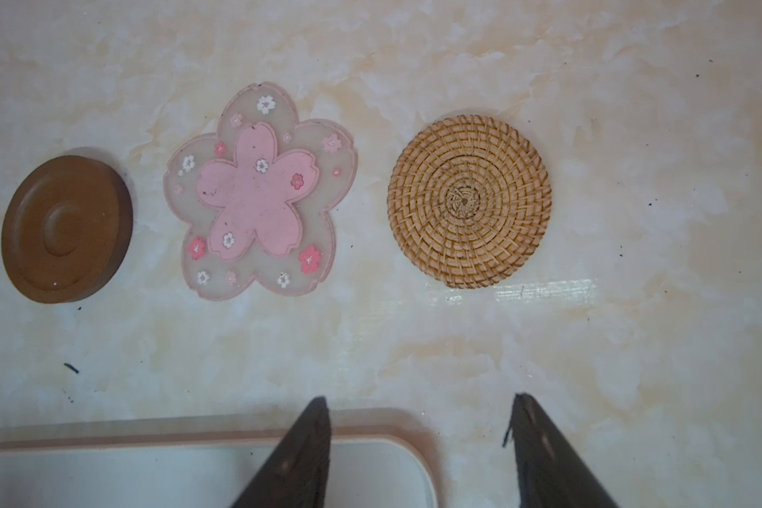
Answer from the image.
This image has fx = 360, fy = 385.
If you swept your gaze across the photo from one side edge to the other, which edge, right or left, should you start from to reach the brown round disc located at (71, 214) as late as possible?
right
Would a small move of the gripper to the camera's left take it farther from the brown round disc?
no
